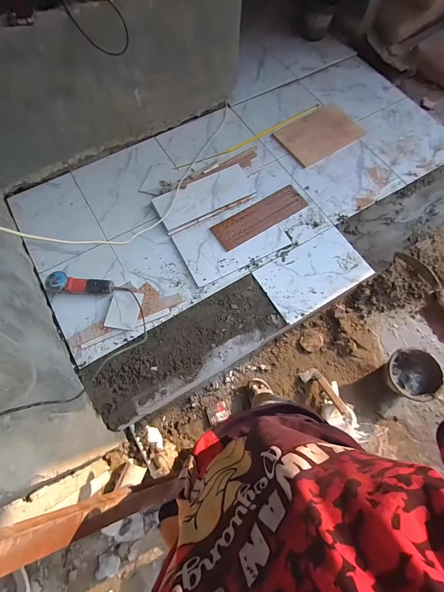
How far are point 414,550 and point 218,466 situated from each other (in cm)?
29.2

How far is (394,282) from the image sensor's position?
59.63 inches

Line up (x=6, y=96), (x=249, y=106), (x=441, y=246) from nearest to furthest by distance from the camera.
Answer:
(x=6, y=96) < (x=441, y=246) < (x=249, y=106)

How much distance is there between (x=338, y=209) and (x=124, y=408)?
4.527 feet

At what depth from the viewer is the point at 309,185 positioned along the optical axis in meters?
1.49

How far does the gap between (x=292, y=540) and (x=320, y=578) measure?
34mm

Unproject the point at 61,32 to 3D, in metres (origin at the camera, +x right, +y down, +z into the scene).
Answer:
(-0.610, -1.004, 1.047)

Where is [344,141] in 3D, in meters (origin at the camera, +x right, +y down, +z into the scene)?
(0.705, -0.890, 1.582)

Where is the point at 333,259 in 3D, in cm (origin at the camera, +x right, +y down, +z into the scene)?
(53.8, -17.8, 133.0)

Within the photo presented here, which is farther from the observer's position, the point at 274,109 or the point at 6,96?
the point at 274,109

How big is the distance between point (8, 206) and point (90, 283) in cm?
70.5

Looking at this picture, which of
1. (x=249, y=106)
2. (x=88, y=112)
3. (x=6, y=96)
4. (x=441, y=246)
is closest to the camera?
(x=6, y=96)

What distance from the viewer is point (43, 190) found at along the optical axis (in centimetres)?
147.5

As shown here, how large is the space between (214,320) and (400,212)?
46.36 inches

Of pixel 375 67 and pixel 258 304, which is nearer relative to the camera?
pixel 258 304

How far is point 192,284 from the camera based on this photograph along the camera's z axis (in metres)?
1.27

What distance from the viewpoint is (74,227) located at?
1.36 meters

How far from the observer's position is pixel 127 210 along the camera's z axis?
141.0cm

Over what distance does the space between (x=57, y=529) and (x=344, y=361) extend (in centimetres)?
130.3

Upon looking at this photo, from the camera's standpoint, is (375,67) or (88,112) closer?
(88,112)

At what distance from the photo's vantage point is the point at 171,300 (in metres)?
1.20

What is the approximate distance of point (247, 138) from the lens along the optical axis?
1586mm

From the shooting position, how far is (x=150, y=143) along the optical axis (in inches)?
62.69
